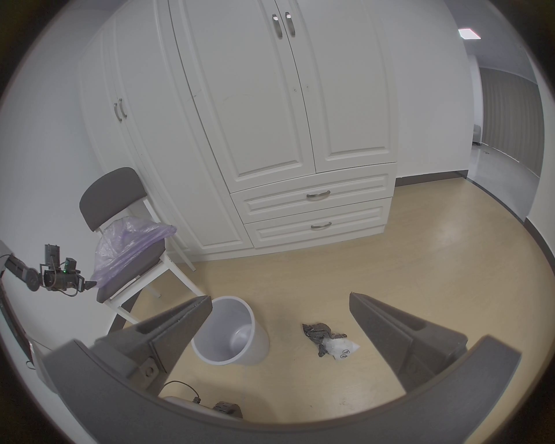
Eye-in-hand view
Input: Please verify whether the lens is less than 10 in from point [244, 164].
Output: No.
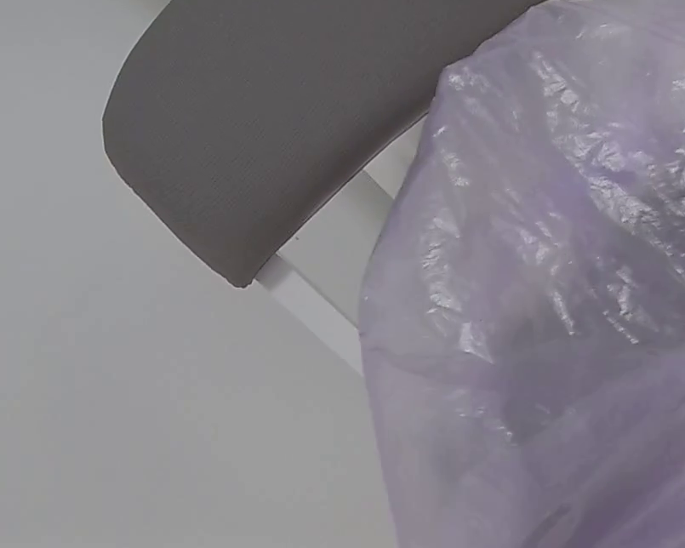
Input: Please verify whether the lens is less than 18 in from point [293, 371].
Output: No.
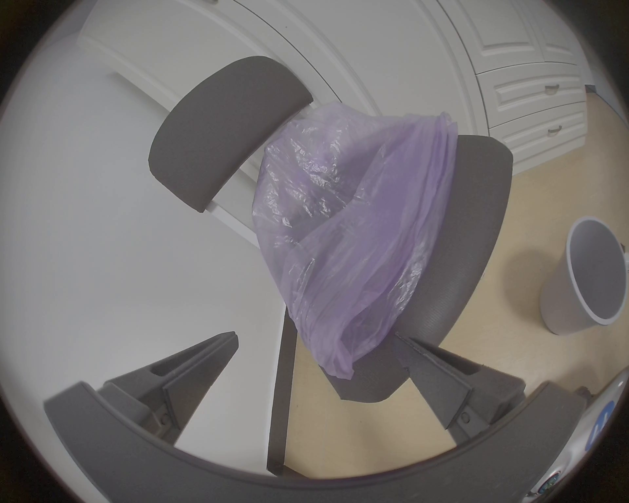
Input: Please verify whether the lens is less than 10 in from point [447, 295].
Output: Yes.
